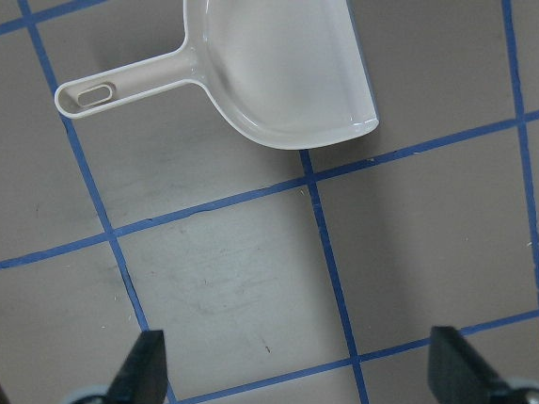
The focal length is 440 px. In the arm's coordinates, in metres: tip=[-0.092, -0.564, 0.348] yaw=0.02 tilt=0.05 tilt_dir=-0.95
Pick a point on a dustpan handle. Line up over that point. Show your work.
Dustpan handle: at (87, 96)
Where the gripper would land: (274, 184)
Error right in the picture ~ -0.165 m
Error up in the picture ~ 0.096 m
Picture right, in the arm's axes = (cos(yaw), sin(yaw)) = (cos(0.02), sin(0.02)) = (1.000, 0.020)
Picture up, in the arm's axes = (-sin(yaw), cos(yaw)) = (-0.020, 1.000)
Move = error right * picture right + error up * picture up = -0.165 * (1.000, 0.020) + 0.096 * (-0.020, 1.000) = (-0.167, 0.093) m
Goal = tip + move = (-0.092, -0.564) + (-0.167, 0.093) = (-0.259, -0.471) m
Distance to move = sqrt((-0.167)**2 + 0.093**2) = 0.191 m
Lined up before moving (within 0.02 m)? 0.191 >= 0.02, so no
